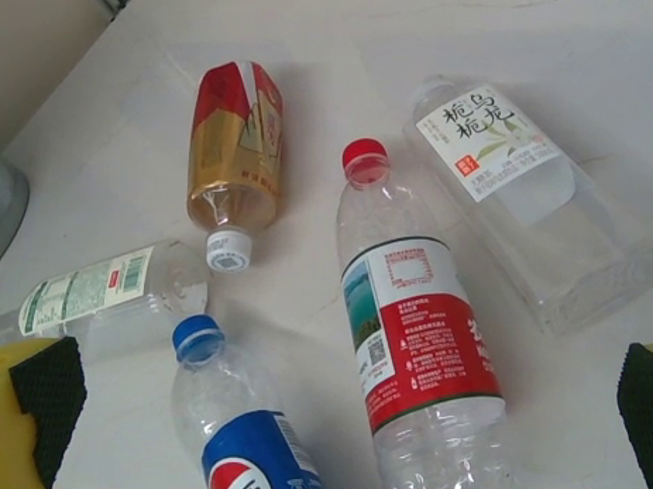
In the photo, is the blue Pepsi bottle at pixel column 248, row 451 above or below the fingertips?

below

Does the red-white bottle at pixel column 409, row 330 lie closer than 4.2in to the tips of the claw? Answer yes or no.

no

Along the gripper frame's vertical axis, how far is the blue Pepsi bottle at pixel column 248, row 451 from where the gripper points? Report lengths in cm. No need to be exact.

17cm down

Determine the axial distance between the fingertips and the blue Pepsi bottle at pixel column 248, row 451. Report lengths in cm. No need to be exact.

about 11cm

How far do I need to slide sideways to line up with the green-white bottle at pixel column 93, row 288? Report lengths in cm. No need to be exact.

17cm to the left

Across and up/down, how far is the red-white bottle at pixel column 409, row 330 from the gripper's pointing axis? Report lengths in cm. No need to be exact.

3cm to the right, 12cm down

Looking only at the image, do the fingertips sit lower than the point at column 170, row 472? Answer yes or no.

no

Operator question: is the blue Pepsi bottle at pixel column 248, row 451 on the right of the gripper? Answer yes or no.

no

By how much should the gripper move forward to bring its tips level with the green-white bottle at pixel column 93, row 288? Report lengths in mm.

about 225mm

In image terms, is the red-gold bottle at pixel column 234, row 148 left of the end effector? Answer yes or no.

yes

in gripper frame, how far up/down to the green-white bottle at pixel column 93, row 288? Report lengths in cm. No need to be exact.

17cm down

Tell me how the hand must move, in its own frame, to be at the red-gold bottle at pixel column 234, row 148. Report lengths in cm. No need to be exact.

8cm to the left, 10cm down, 30cm forward

